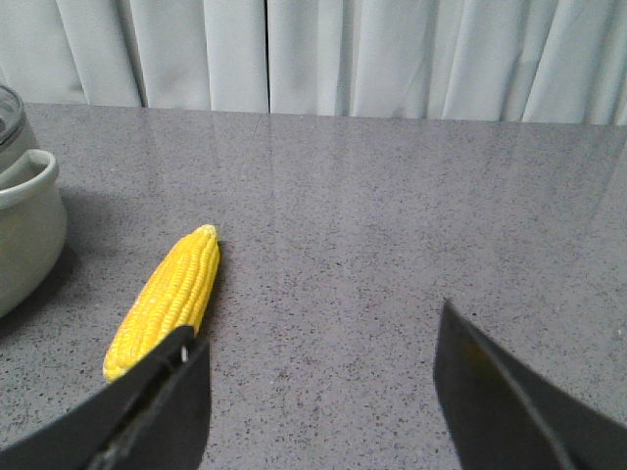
Q: If we only count the gripper's forward direction, how far is the bright yellow corn cob from the fingertips? Report lengths in centimetres. Use a full sentence.
A: Along where the gripper points, the separation between its tips and the bright yellow corn cob is 21.1 centimeters.
Q: Camera view: the bright yellow corn cob left or right of the gripper? Use a full sentence.
A: Horizontally, the bright yellow corn cob is offset from the gripper to the left.
